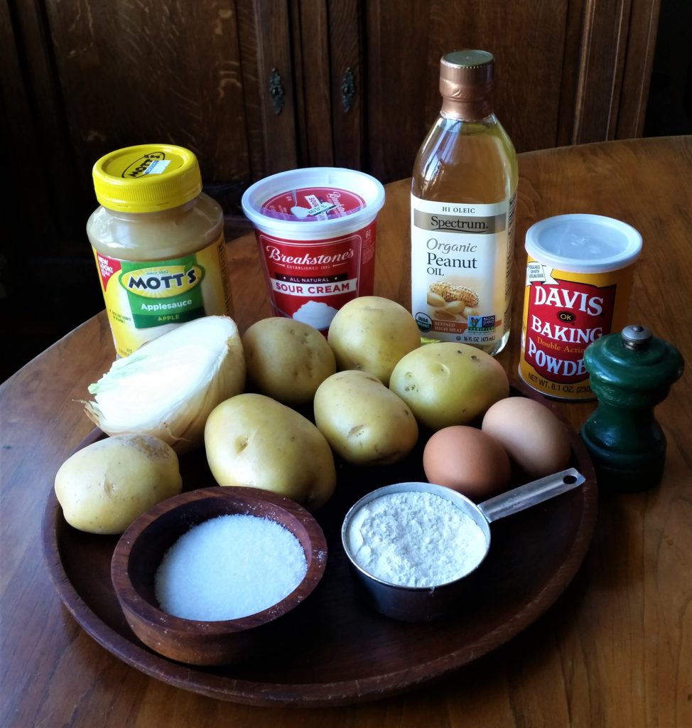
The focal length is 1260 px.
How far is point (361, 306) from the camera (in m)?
0.914
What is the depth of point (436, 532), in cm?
74.6
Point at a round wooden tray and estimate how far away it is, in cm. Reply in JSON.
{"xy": [335, 610], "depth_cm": 73.5}
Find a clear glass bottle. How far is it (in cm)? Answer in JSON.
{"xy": [463, 212], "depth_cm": 90.6}
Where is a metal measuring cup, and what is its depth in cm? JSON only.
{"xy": [483, 520], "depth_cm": 75.1}
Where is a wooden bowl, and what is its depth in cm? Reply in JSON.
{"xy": [166, 533], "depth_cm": 75.2}
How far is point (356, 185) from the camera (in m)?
1.030
